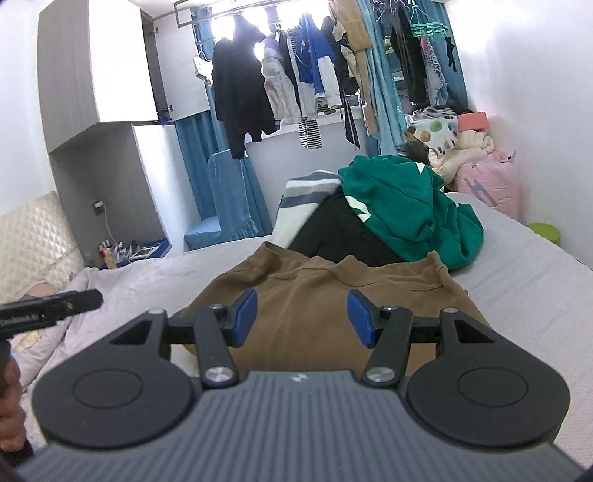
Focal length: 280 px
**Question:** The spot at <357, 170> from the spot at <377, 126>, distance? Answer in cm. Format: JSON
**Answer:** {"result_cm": 108}

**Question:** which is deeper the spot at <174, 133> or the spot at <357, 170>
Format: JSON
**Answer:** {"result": "spot at <174, 133>"}

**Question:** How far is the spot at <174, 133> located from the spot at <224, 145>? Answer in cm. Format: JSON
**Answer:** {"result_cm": 50}

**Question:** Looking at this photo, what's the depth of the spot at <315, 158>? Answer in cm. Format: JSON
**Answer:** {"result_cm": 257}

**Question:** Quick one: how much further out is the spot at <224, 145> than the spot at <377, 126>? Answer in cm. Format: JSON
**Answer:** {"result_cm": 76}

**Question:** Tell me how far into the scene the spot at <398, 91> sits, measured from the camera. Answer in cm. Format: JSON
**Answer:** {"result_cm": 149}

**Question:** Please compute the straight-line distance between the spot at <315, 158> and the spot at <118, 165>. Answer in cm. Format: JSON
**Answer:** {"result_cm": 175}

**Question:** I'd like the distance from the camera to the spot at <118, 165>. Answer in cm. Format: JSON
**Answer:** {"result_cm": 149}

